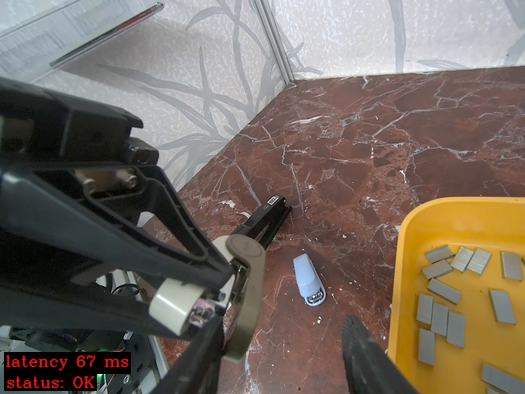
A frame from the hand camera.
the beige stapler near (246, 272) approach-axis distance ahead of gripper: 0.024 metres
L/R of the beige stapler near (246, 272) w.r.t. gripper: left
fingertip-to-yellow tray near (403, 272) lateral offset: right 0.118 metres
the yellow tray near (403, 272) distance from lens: 0.211 metres
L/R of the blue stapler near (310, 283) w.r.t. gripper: right
